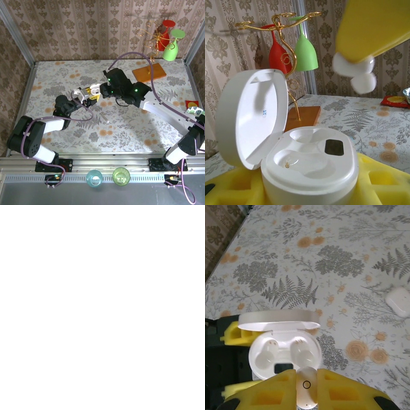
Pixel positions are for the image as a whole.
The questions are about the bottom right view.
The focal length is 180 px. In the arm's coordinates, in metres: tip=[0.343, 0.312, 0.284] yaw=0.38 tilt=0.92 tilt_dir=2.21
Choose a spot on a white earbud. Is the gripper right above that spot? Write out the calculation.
White earbud: at (306, 390)
Going straight down, the gripper lands at: (306, 378)
Error right in the picture ~ 0.001 m
Error up in the picture ~ -0.006 m
Picture right, in the arm's axes = (cos(yaw), sin(yaw)) = (cos(0.38), sin(0.38)) = (0.929, 0.371)
Picture up, in the arm's axes = (-sin(yaw), cos(yaw)) = (-0.371, 0.929)
Move = error right * picture right + error up * picture up = 0.001 * (0.929, 0.371) + (-0.006) * (-0.371, 0.929) = (0.003, -0.005) m
Goal = tip + move = (0.343, 0.312) + (0.003, -0.005) = (0.346, 0.307) m
Distance to move = sqrt(0.003**2 + (-0.005)**2) = 0.006 m
Lined up (within 0.02 m)? 0.006 < 0.02, so yes
